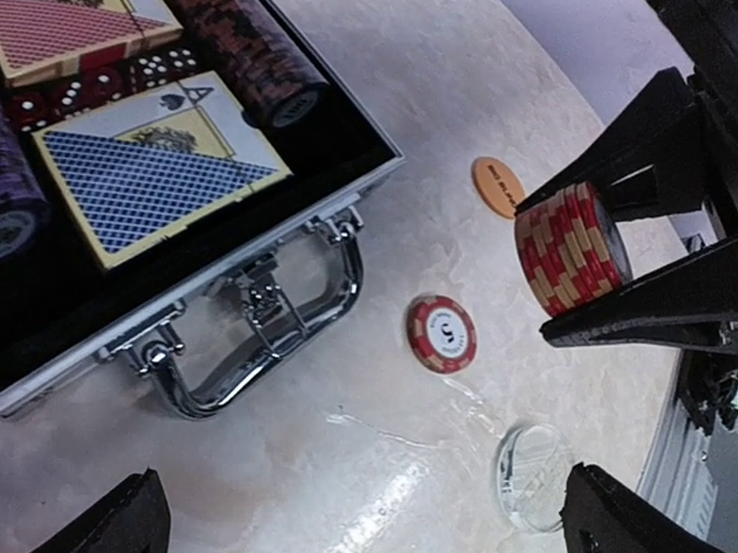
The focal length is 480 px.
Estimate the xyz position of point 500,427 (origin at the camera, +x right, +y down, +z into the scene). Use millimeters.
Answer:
(70, 80, 242)

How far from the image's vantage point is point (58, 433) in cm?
13.7

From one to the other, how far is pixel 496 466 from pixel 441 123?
0.730ft

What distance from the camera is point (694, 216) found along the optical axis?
55.8 centimetres

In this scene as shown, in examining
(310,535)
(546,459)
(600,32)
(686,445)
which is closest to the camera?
(310,535)

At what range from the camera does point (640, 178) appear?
6.40 inches

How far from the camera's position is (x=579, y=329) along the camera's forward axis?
0.140 metres

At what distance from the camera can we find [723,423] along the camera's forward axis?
40.0 centimetres

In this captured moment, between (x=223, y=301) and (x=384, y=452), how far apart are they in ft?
0.308

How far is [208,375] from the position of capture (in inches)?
6.90

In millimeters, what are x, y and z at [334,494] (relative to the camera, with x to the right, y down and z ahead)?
(-14, 89, 183)

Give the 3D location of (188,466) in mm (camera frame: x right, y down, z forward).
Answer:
(-65, 69, 158)

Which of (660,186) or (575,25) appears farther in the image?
(575,25)

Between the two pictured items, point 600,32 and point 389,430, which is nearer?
point 389,430

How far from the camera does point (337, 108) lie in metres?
0.232

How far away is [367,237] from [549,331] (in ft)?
0.388

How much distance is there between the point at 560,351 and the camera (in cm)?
29.5

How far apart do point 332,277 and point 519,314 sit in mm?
127

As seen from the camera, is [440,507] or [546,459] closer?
[440,507]

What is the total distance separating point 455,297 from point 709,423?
0.325 metres

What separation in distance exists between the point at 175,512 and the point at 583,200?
0.170 m

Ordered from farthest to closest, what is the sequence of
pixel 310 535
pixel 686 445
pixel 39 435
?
pixel 686 445, pixel 310 535, pixel 39 435

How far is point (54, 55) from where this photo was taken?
0.159 metres
